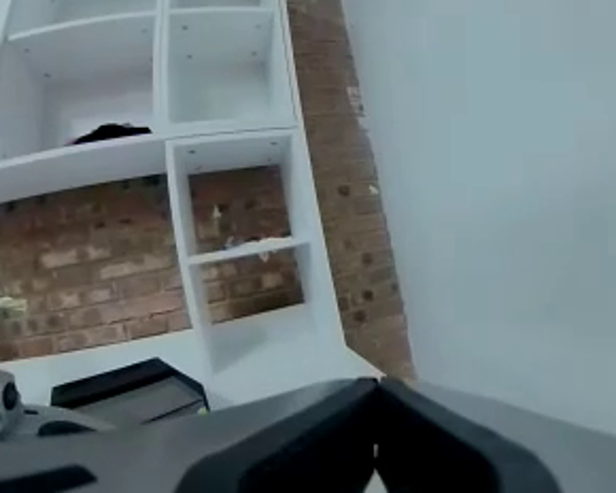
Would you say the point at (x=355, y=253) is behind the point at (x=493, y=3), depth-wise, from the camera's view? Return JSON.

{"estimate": true}

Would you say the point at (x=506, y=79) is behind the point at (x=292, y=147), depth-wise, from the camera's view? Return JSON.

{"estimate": false}

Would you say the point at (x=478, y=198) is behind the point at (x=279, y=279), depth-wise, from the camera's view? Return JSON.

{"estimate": false}

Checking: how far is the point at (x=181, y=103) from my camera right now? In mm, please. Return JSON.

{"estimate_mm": 839}

